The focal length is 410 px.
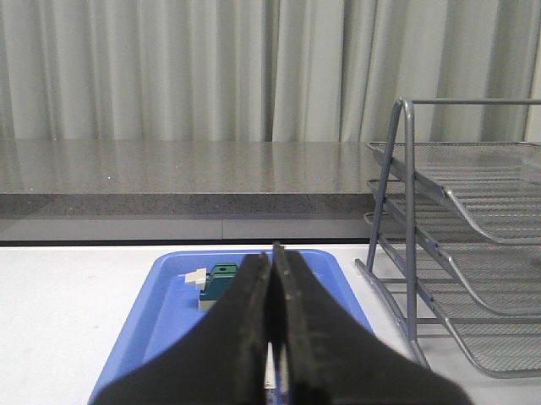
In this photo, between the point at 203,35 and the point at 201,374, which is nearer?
the point at 201,374

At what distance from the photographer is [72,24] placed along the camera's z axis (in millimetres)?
1158

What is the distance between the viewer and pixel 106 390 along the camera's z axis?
0.060 m

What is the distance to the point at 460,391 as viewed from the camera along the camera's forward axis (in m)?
0.058

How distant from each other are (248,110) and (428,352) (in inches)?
36.09

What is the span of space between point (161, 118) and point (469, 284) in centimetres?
104.1

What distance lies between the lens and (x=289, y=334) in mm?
80

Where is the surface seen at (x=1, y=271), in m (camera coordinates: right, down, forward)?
(-0.405, 0.131, 0.626)

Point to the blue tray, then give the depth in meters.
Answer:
[170, 321], 0.502 meters

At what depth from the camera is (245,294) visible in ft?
0.311

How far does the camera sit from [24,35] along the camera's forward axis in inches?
45.67

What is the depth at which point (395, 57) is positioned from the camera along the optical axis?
124.5cm

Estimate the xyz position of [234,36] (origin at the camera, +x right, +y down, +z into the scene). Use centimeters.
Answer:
(-10.7, -42.7, 120.8)

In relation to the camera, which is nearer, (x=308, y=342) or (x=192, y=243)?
(x=308, y=342)

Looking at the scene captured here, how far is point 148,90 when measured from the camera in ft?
4.045

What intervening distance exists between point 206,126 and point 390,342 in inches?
36.04

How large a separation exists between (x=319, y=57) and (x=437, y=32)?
34.3 centimetres

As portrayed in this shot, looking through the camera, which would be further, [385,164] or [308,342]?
[385,164]
